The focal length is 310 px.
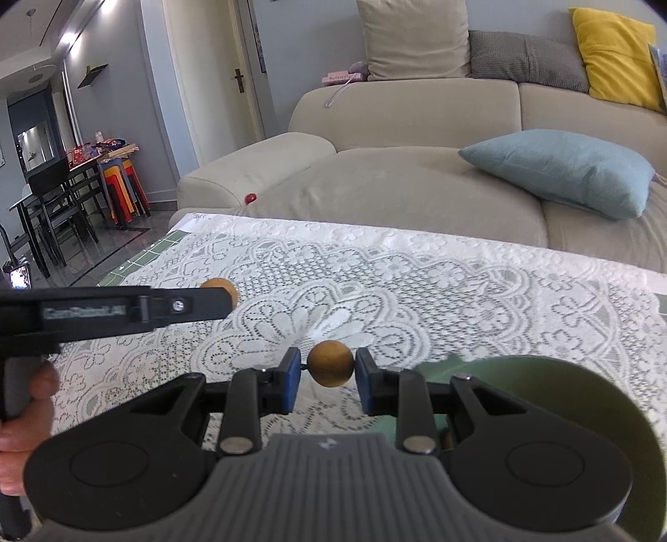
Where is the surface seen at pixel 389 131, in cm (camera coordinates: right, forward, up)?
(23.7, 109.5, 57.5)

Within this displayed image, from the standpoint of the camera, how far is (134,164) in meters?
2.325

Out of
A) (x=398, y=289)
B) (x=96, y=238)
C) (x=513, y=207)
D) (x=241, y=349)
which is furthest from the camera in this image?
(x=96, y=238)

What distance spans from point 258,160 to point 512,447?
3.466 ft

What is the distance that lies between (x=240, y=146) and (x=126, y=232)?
4.354ft

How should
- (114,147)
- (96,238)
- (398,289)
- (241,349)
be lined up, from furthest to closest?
(96,238)
(114,147)
(398,289)
(241,349)

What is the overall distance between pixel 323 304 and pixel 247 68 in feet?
9.929

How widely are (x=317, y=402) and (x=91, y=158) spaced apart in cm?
331.1

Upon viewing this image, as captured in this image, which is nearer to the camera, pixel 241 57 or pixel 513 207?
pixel 513 207

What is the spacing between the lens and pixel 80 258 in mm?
2163

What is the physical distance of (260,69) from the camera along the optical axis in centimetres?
240.6

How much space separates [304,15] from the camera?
1.127 m

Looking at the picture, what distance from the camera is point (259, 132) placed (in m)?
2.833

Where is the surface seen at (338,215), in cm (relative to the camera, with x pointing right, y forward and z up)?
(2.0, 61.3, 13.0)

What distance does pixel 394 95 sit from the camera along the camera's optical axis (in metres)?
1.048

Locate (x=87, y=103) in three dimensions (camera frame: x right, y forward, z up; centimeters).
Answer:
(-263.7, 221.8, 194.3)

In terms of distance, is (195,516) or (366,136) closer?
(195,516)

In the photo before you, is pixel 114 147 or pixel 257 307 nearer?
pixel 257 307

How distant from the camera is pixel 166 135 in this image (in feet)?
6.433

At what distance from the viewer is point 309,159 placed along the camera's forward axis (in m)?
1.084

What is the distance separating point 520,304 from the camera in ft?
1.034

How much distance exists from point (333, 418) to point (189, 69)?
2.763m

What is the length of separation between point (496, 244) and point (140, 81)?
266.2 centimetres
